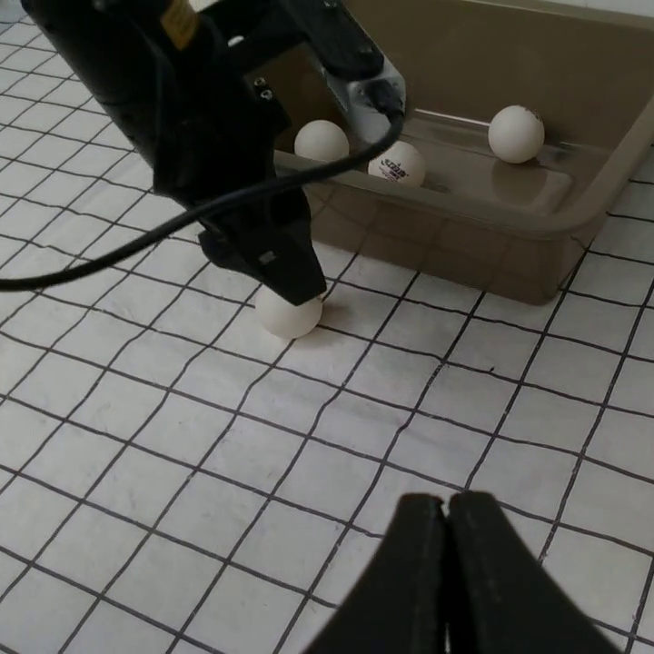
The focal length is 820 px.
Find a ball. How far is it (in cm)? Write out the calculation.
Position in the image: (514, 128)
Edges: (516, 105), (516, 163)
Size in pixels = 163 - 105 = 58 px
Real size ~ 4.1 cm
Depth = focal length * real size / size in pixels = 820 * 4.1 / 58 = 58.0 cm
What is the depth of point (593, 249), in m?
0.548
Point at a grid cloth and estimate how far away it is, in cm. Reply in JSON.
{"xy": [119, 470], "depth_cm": 46.9}
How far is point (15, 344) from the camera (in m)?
0.553
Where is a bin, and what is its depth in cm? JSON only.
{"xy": [494, 228], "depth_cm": 44.1}
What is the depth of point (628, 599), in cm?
37.9
